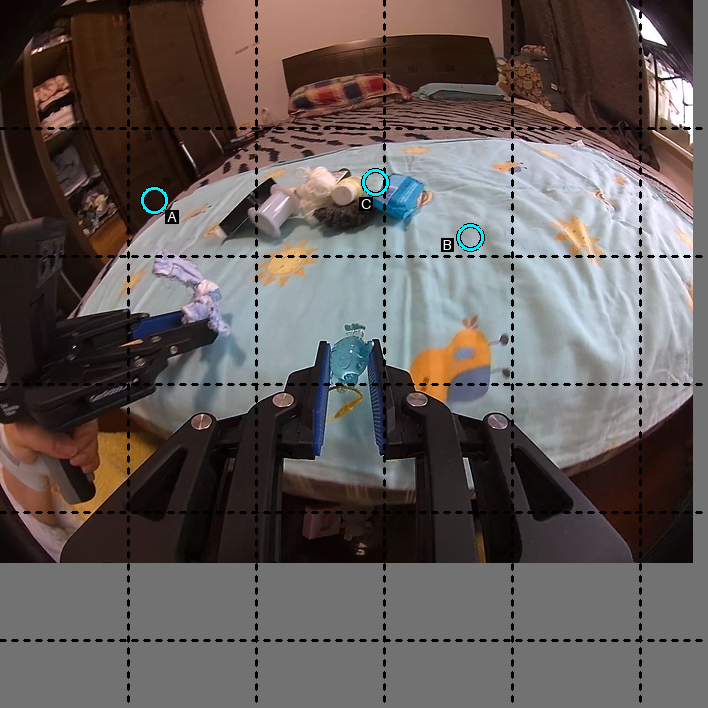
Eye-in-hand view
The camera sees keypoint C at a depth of 35.4 centimeters.
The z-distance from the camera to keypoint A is 115.2 centimeters.
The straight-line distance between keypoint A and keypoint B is 156.6 centimeters.
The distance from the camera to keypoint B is 20.9 centimeters.
